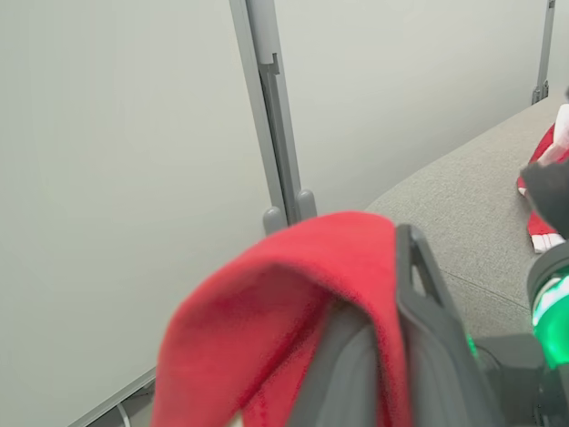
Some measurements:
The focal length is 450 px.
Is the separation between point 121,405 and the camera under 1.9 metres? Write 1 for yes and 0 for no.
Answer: 1
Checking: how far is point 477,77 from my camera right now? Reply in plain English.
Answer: The camera's distance to point 477,77 comes out to 1.117 metres.
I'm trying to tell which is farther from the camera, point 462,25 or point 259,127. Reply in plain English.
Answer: Looking at point 462,25 and point 259,127, the one further back is point 462,25.
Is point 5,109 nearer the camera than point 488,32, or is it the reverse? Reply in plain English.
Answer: Comparing point 5,109 with point 488,32, the nearer to the camera is point 5,109.
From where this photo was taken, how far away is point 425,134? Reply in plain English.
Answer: The camera is separated from point 425,134 by 1.056 metres.
